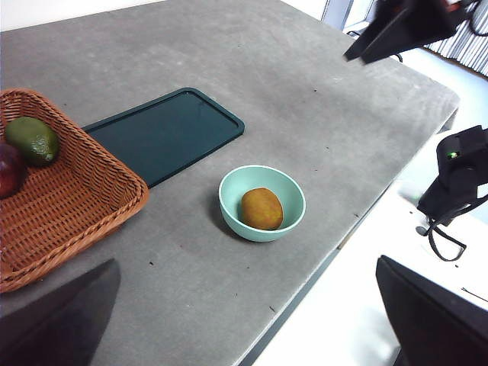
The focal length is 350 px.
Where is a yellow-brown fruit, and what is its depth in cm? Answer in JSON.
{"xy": [261, 208], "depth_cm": 46.4}
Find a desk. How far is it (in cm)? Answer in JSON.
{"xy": [305, 100], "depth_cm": 75.5}
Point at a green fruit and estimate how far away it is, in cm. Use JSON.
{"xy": [33, 140], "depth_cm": 45.0}
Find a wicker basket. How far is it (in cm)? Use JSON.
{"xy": [77, 207], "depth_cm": 45.4}
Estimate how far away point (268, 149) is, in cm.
62.1
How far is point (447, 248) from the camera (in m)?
0.533
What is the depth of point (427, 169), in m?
0.667
